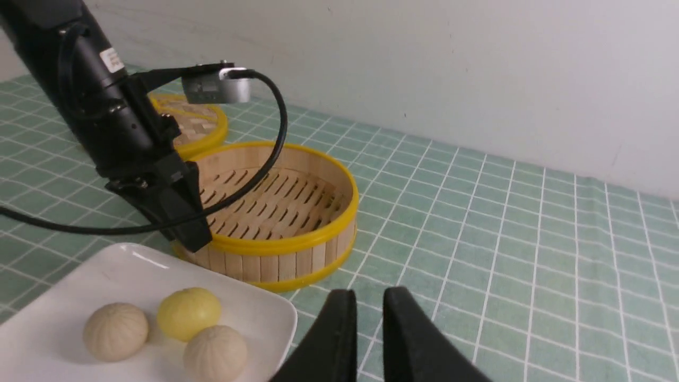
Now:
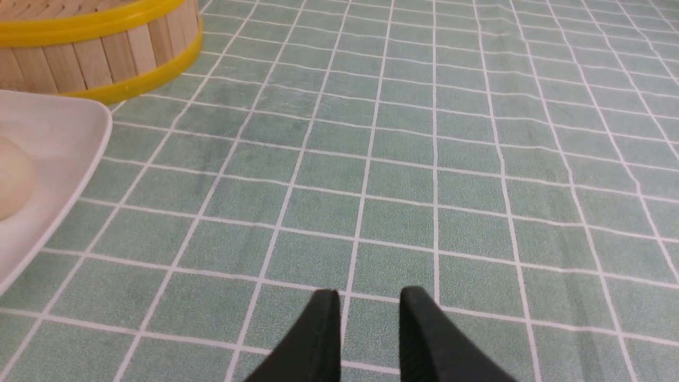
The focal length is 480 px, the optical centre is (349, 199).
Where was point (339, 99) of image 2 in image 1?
[452, 310]
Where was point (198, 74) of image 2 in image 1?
[349, 270]
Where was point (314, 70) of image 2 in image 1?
[435, 278]
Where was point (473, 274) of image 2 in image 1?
out of view
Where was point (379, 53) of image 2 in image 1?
[488, 267]
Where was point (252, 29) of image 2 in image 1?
[390, 230]
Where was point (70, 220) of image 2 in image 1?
out of view
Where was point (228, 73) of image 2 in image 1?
[371, 272]
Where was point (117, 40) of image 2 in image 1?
[305, 253]
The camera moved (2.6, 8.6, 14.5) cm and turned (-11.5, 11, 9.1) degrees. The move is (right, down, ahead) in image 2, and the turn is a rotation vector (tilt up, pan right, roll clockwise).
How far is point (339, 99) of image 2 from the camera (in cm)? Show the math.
In image 1: (452, 310)
Lens distortion: small
Without the rotation = (452, 310) rotated by (11.5, -11, -9.1) degrees = (365, 201)
Disparity in y = 201 - 99 = 102 px
Pixels from centre = 201 - 199 = 2 px
Depth = (focal length × move down - pixels from centre × move ahead) / disparity = (480 × 8.6 - 2 × 14.5) / 102 = (4128 - 29) / 102 = 4099 / 102 = 40.2 cm
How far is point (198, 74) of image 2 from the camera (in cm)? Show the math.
In image 1: (349, 270)
Lens distortion: small
Without the rotation = (349, 270) rotated by (11.5, -11, -9.1) degrees = (260, 180)
Disparity in y = 180 - 74 = 106 px
Pixels from centre = 180 - 199 = -19 px
Depth = (focal length × move down - pixels from centre × move ahead) / disparity = (480 × 8.6 - (-19) × 14.5) / 106 = (4128 - (-275.5)) / 106 = 4403.5 / 106 = 41.5 cm
